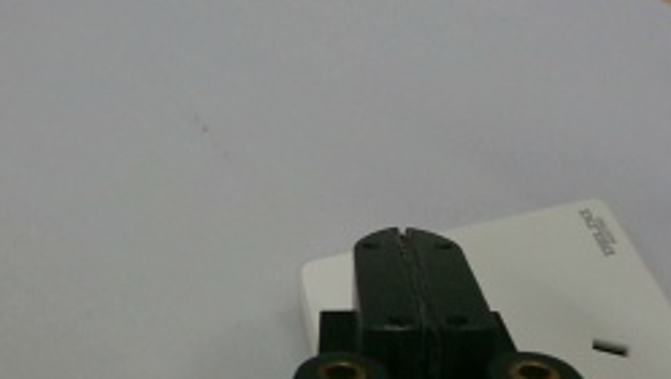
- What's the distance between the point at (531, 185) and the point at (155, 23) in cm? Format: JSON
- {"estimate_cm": 16.9}
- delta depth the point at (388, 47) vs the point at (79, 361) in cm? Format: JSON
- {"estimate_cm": 8.2}
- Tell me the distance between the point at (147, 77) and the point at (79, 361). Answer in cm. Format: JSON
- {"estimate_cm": 11.8}
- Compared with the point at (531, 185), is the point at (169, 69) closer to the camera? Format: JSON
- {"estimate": false}
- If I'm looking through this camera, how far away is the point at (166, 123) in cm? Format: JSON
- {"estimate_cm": 21.7}
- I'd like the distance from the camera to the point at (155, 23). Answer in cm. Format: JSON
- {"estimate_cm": 25.7}
